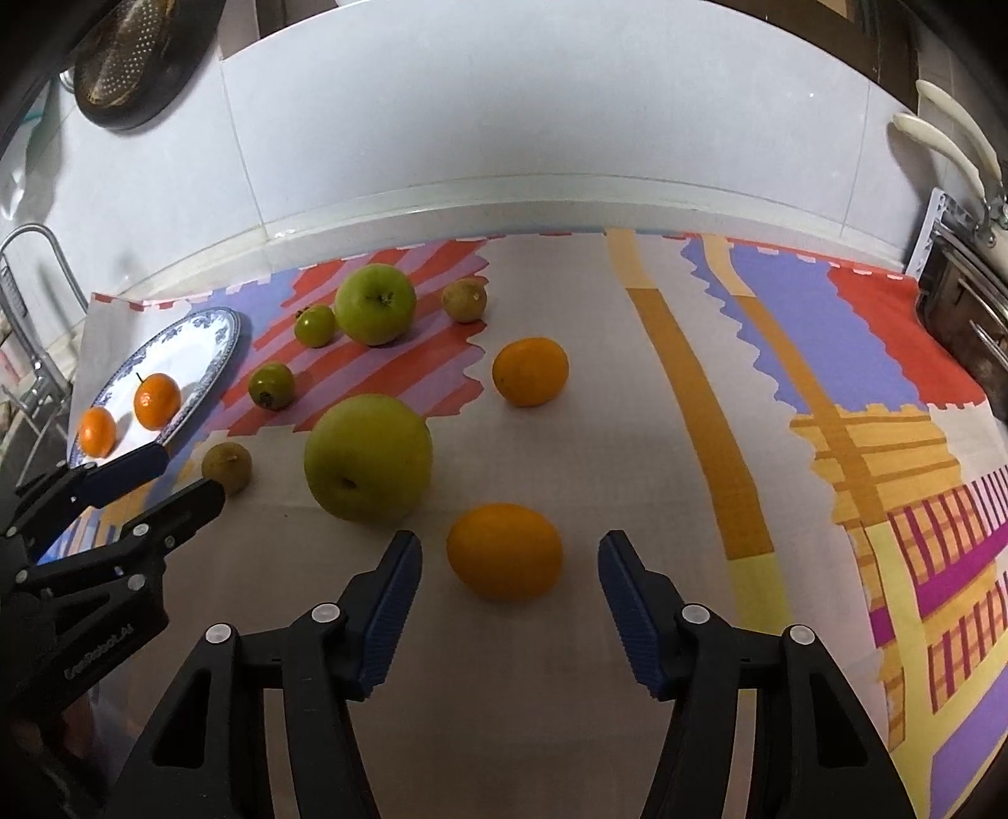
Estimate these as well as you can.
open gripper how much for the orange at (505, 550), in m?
0.037 metres
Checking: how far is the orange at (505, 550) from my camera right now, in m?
0.114 metres
